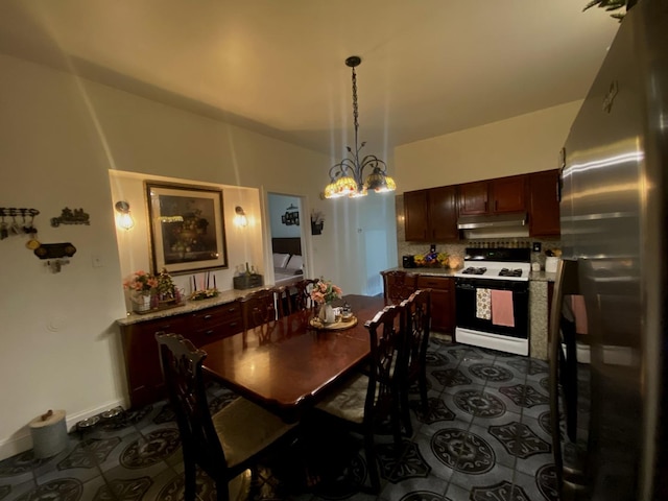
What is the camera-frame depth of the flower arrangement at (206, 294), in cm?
318.4
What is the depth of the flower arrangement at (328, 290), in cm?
223.8
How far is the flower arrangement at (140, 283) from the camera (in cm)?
266.6
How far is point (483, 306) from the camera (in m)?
3.31
